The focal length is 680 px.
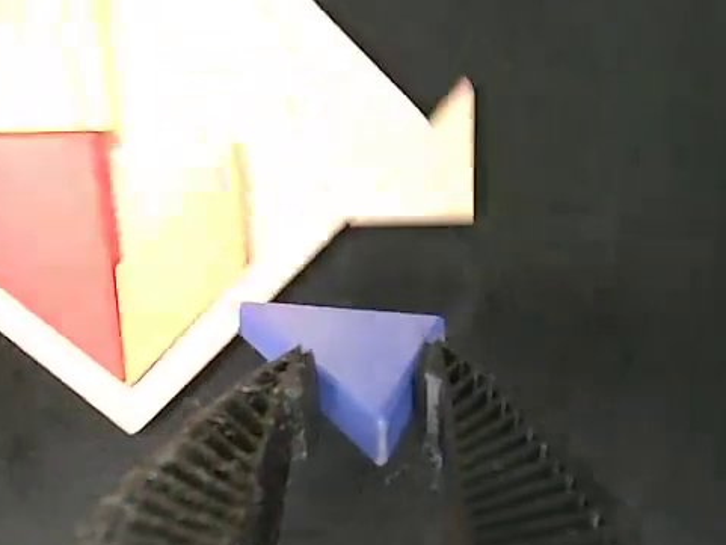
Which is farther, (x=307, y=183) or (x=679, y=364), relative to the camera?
(x=679, y=364)

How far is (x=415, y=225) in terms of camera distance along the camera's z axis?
20.0 cm

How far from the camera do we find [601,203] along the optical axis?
208 mm

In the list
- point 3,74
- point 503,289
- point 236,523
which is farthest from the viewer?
point 503,289

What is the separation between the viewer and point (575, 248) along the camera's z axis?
21.0 cm

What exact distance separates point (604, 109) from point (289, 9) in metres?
0.10

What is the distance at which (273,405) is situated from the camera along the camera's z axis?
11.4 cm

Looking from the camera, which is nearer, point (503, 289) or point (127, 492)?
point (127, 492)

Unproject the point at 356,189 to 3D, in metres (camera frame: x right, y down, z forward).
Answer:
(-0.002, -0.023, 0.191)

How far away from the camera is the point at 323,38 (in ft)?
0.60

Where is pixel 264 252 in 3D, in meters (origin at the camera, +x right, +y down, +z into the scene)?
(-0.028, -0.005, 0.192)

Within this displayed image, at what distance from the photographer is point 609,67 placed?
198 millimetres

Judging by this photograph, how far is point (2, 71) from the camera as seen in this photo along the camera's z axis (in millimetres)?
175

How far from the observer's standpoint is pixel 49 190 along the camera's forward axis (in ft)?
0.59

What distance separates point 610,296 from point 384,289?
0.07 m

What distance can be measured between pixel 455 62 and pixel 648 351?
0.365ft

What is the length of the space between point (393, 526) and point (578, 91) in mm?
145

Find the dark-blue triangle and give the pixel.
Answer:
[346, 351]
